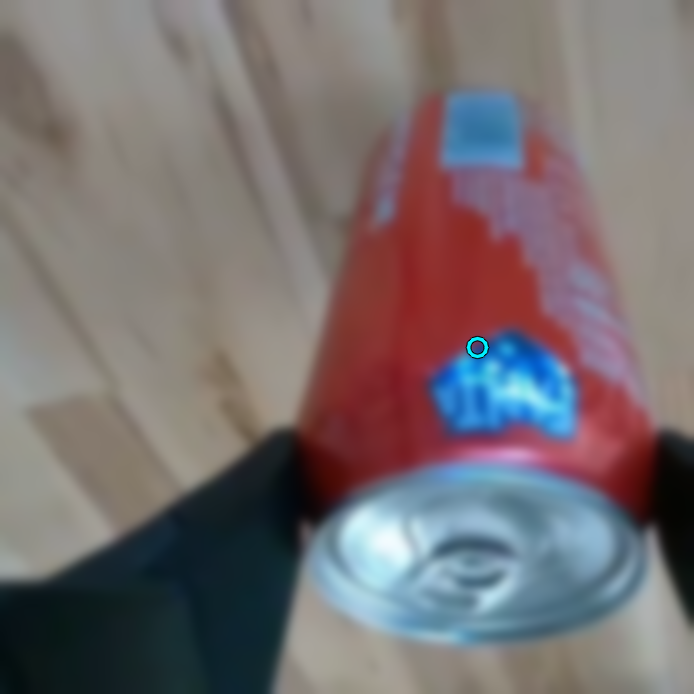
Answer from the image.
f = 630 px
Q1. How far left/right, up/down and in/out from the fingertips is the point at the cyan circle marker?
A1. Go 4 millimetres to the left, 24 millimetres up and 10 millimetres back.

